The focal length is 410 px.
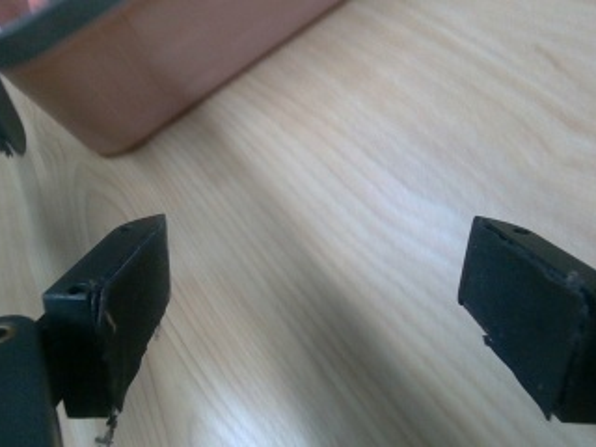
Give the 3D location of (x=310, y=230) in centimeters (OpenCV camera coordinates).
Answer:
(0.5, 0.3, 18.0)

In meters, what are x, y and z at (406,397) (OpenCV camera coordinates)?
(0.036, 0.058, 0.137)

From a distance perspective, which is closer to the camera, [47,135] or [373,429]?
[373,429]

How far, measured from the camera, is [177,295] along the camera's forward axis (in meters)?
0.18

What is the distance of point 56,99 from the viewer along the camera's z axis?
196 millimetres

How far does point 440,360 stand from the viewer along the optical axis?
0.461 feet

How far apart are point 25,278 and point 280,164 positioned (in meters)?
0.15

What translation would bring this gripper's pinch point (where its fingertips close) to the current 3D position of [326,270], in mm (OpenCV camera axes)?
(9, 11, 55)

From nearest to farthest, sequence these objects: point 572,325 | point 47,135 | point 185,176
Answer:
point 572,325 → point 185,176 → point 47,135

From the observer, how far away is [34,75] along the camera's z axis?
18.1cm

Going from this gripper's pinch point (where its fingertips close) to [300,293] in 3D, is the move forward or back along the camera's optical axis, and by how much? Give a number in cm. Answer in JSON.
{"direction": "forward", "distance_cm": 5.3}

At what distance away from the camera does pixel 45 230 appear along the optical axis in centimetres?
22.2

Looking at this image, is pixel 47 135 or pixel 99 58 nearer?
pixel 99 58

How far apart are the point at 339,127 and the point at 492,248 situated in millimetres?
138

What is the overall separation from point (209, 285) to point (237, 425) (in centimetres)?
5.9

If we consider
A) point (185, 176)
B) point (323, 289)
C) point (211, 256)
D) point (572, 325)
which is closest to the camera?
point (572, 325)

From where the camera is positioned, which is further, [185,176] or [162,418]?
[185,176]

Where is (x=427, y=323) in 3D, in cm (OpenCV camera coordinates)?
(4.6, 3.6, 14.8)

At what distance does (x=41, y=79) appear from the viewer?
0.18 meters

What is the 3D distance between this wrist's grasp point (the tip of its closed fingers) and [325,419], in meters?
0.07

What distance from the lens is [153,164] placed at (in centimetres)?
22.8

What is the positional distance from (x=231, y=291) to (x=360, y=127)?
10.2cm

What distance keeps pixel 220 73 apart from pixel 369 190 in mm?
122

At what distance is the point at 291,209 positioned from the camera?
0.617 ft

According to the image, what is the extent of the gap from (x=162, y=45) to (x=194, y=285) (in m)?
0.13

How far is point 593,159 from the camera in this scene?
16.4 cm

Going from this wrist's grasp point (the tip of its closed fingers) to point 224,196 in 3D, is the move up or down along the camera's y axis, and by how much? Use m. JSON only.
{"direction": "up", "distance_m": 0.022}
